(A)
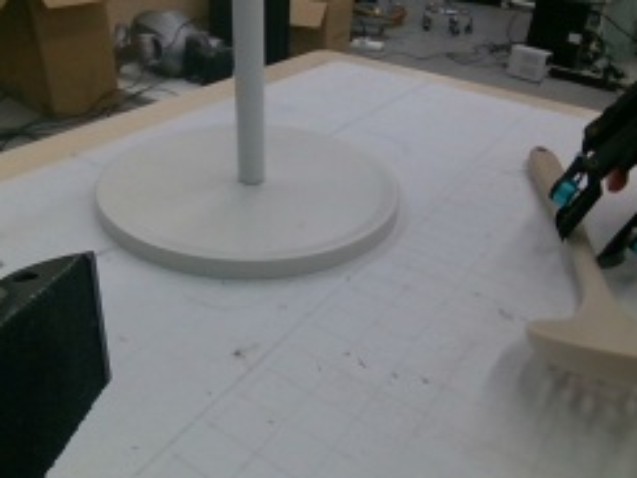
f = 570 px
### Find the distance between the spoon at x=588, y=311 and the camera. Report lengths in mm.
300

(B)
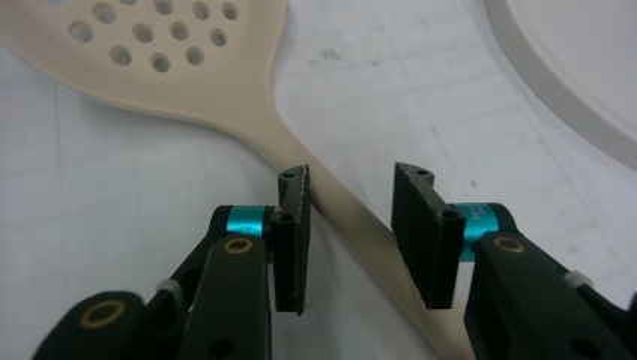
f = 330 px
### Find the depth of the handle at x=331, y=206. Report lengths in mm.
99

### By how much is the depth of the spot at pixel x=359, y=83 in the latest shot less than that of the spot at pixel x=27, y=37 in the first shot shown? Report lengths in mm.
1853

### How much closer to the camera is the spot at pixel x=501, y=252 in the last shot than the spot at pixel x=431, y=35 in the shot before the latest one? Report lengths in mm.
3692

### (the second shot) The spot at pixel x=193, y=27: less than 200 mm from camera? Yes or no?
Yes.

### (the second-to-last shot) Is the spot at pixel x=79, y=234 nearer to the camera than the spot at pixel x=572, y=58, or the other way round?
spot at pixel x=79, y=234

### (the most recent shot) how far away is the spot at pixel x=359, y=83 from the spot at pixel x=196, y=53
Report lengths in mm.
68

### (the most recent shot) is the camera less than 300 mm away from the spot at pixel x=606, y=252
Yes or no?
Yes.

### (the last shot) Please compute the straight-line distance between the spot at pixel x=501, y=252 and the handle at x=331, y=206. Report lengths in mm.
49

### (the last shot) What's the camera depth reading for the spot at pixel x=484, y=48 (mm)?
163

